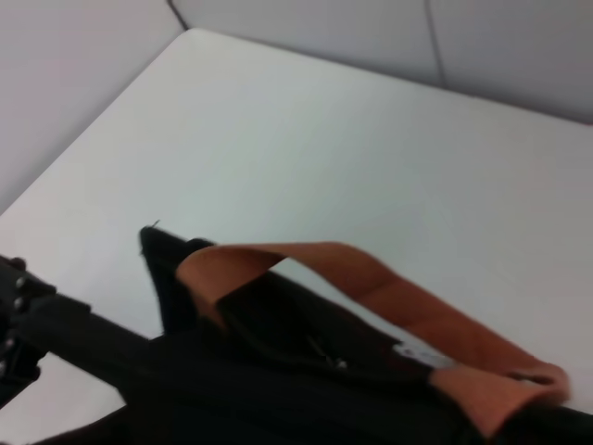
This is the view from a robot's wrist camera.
[request] quick check: the surface at [457, 311] or the surface at [380, 207] closer to cam?
[reply] The surface at [457, 311].
[request] quick check: the surface at [428, 45] or the surface at [574, 198] closer to cam?
[reply] The surface at [574, 198].
[request] quick check: the surface at [439, 253] or the surface at [195, 145] closer to cam?
[reply] The surface at [439, 253].
